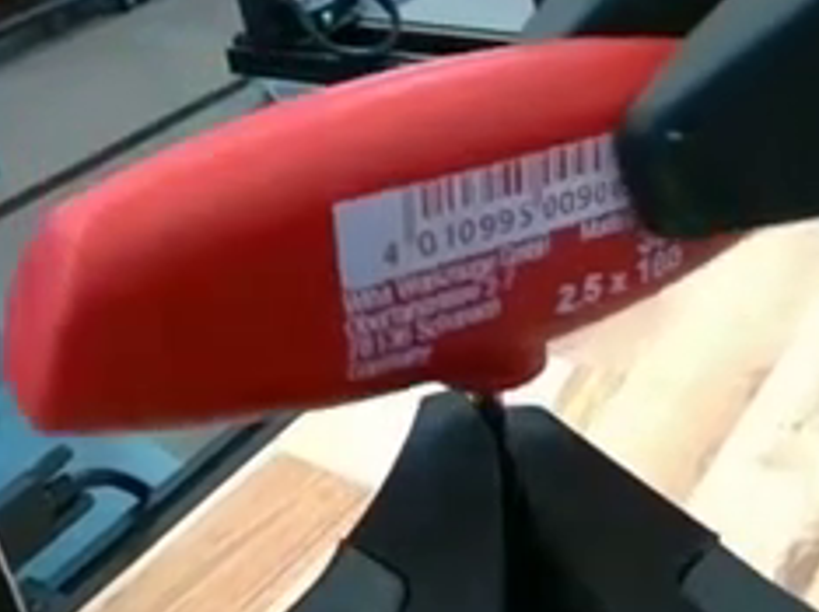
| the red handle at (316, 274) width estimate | 0.024 m |
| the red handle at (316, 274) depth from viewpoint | 0.084 m |
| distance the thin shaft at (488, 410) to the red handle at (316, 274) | 0.024 m |
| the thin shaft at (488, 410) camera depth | 0.100 m |
